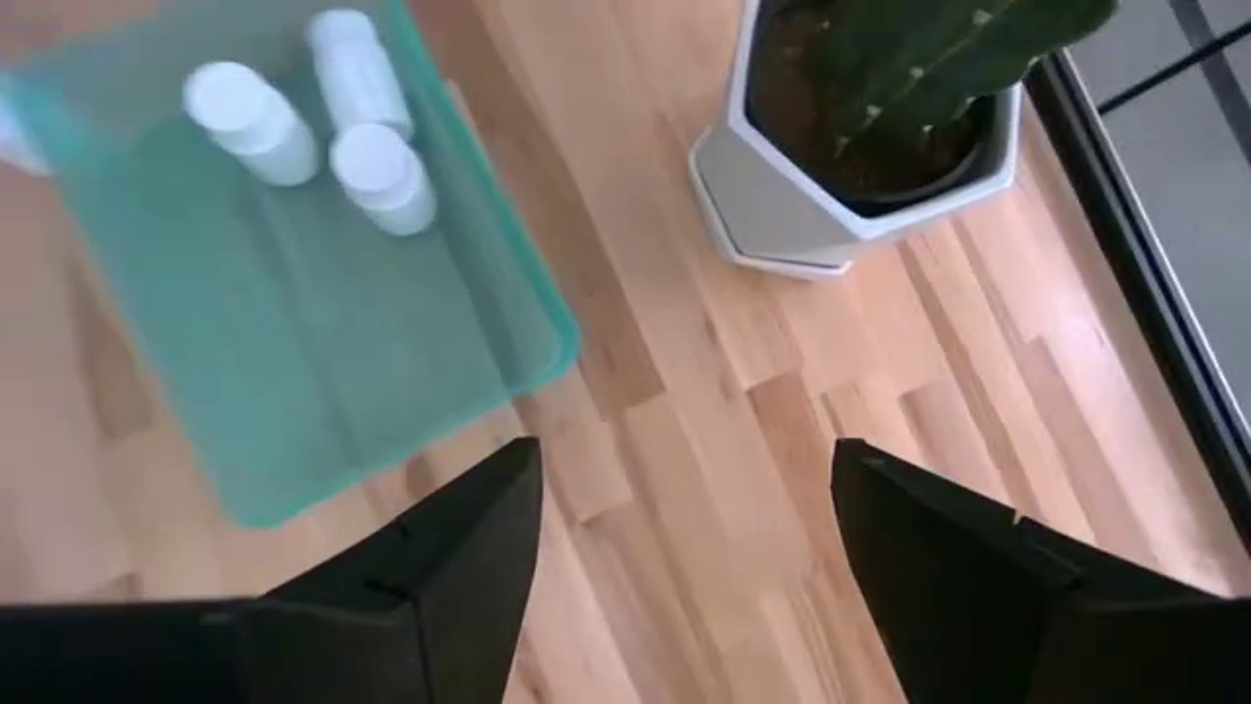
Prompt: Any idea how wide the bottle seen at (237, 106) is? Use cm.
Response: 3.9 centimetres

